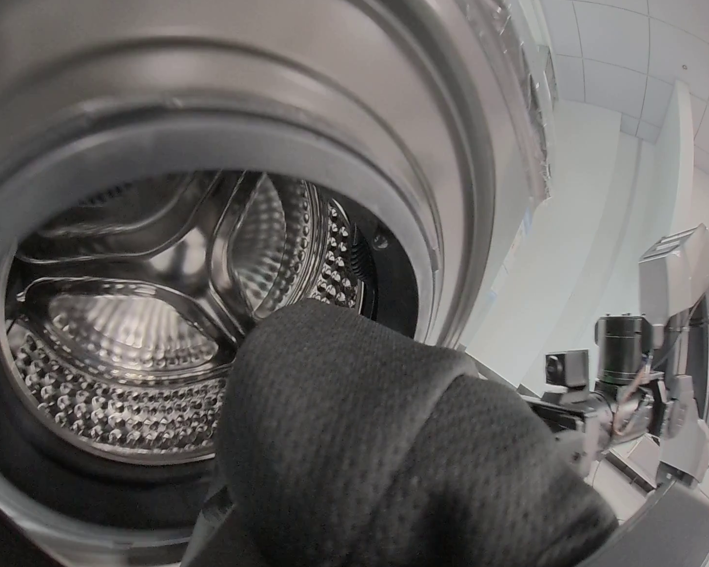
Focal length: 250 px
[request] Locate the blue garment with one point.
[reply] I can't tell, because I don't see any blue garment.
